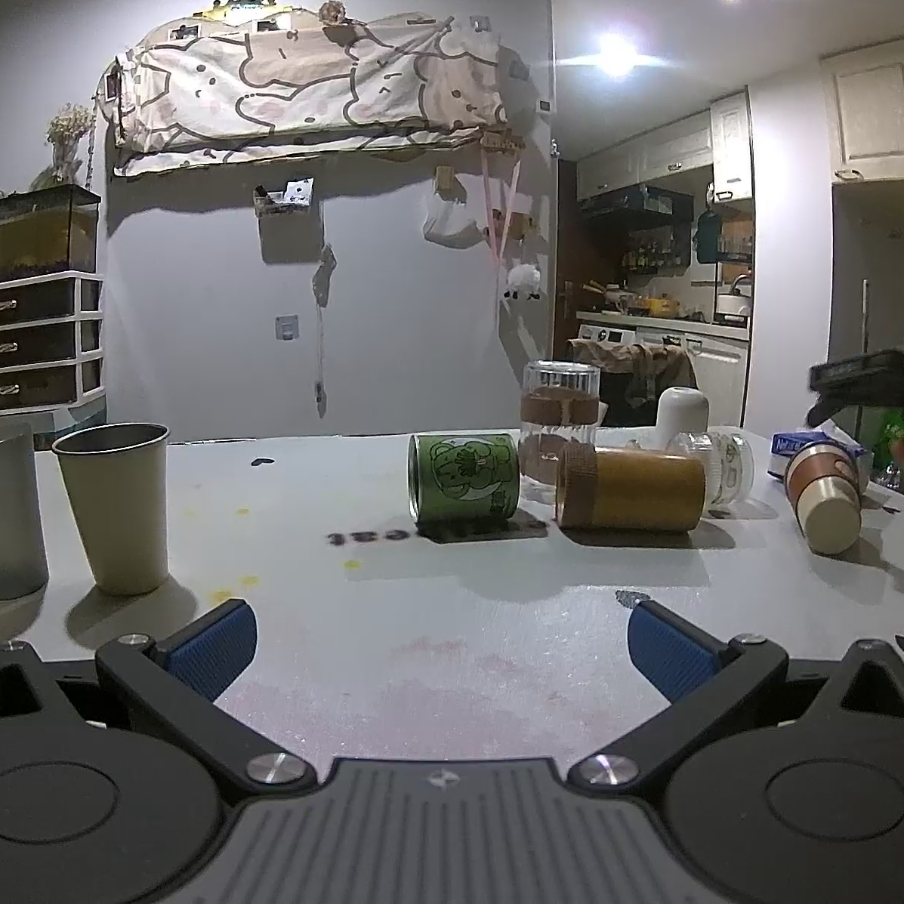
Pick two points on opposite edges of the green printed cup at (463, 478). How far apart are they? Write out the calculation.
Actual size ≈ 7.2 cm
Opposite edges: (463, 434), (464, 523)
Apparent size = √((464 − 463)² + (523 − 434)²) = 89 px
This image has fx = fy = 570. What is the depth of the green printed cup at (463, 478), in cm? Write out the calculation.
Depth = focal length × actual size ÷ apparent size = 570 × 7.2 ÷ 89 = 46.1 cm
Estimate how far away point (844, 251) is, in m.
1.431
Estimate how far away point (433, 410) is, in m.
1.367
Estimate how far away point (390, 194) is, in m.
1.194
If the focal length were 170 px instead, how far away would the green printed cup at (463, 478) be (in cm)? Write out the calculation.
Depth = focal length × actual size ÷ apparent size = 170 × 7.2 ÷ 89 = 13.8 cm
